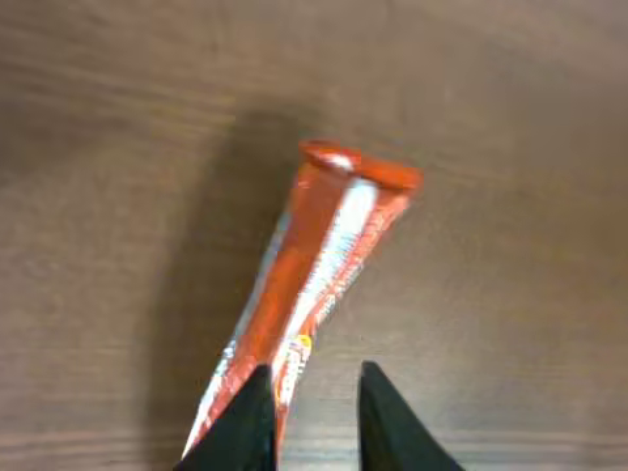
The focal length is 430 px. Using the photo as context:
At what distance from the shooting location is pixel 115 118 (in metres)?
0.191

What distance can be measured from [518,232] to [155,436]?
23.1 cm

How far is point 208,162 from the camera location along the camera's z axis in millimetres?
203

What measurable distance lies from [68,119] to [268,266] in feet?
0.354

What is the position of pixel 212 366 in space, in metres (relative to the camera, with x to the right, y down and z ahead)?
(-0.046, 0.060, 0.193)

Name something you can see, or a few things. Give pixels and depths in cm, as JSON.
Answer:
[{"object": "orange-red snack packet", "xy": [326, 249], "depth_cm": 19.4}]

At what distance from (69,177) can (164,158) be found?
0.040m

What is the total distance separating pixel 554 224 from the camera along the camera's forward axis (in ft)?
0.905

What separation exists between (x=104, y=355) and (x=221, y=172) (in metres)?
0.096

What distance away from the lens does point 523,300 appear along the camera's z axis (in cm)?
26.0

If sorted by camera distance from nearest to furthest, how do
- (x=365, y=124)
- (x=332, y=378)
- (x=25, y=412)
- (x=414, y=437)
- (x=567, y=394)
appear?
1. (x=414, y=437)
2. (x=25, y=412)
3. (x=332, y=378)
4. (x=365, y=124)
5. (x=567, y=394)

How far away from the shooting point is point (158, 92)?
0.199m

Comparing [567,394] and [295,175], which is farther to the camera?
[567,394]

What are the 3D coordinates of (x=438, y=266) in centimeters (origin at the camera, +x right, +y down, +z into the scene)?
(7.1, 1.8, 24.1)

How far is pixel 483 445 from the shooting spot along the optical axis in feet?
0.781

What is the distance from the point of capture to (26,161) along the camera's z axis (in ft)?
0.581

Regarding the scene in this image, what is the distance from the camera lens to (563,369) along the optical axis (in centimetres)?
26.5

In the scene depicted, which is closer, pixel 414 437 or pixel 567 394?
pixel 414 437
